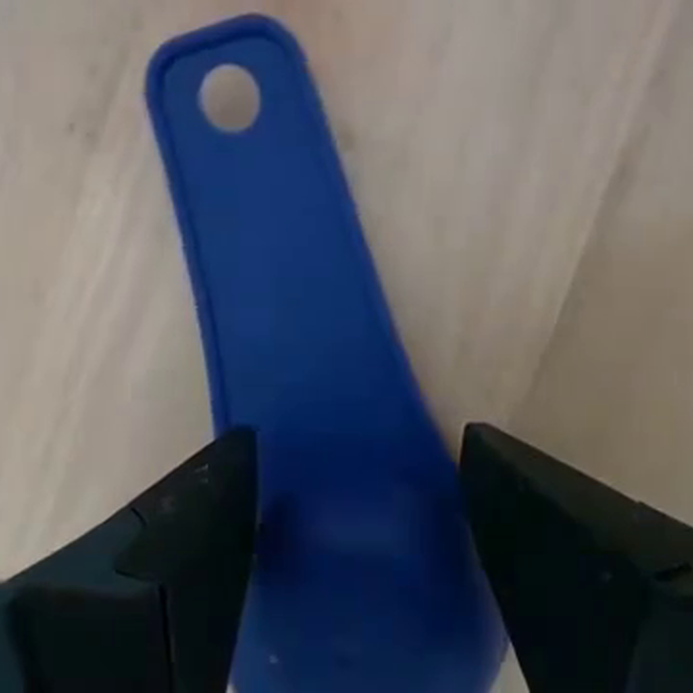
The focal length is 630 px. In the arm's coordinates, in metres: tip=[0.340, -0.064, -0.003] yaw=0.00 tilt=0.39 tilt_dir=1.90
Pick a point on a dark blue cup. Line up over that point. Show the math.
Dark blue cup: at (320, 443)
Spot straight below the gripper: (362, 461)
Error right in the picture ≈ -0.007 m
Error up in the picture ≈ 0.003 m
Picture right, in the arm's axes = (cos(yaw), sin(yaw)) = (cos(0.00), sin(0.00)) = (1.000, 0.000)
Picture up, in the arm's axes = (-sin(yaw), cos(yaw)) = (0.000, 1.000)
Move = error right * picture right + error up * picture up = -0.007 * (1.000, 0.000) + 0.003 * (0.000, 1.000) = (-0.007, 0.003) m
Goal = tip + move = (0.340, -0.064) + (-0.007, 0.003) = (0.333, -0.061) m
Length of the move = sqrt((-0.007)^2 + 0.003^2) = 0.008 m
Lined up already (within 0.02 m)? 0.008 < 0.02, so yes
